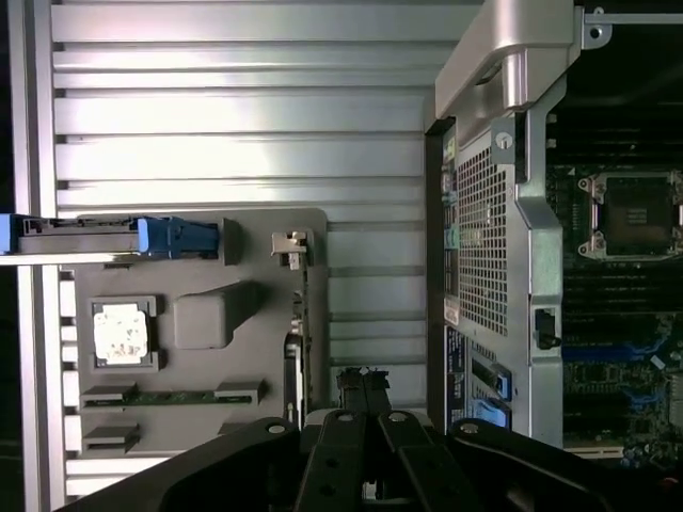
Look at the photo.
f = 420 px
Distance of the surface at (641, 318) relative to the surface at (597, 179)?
roughly 125 millimeters
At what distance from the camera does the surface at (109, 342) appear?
roughly 347 millimeters
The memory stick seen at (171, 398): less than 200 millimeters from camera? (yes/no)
no
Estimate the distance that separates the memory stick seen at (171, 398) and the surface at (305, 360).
roughly 139 millimeters
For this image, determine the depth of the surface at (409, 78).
roughly 364 millimeters
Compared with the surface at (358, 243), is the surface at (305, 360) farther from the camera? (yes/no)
no
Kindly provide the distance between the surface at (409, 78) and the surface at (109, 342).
roughly 340 millimeters
